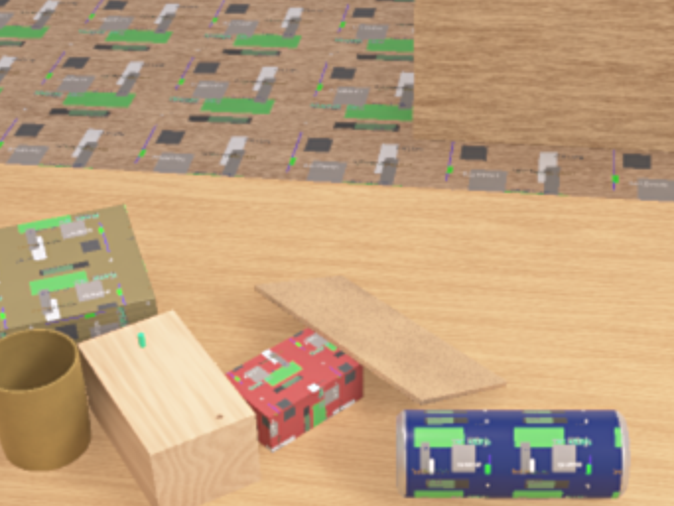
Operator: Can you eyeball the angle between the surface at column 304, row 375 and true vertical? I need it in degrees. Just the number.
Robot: 90
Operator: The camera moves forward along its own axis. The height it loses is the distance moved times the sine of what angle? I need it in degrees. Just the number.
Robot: 35
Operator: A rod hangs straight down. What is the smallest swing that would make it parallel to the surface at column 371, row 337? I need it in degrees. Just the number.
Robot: 68
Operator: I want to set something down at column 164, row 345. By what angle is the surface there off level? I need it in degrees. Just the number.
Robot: 0
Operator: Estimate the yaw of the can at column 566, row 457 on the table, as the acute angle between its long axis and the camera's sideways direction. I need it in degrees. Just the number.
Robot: 1
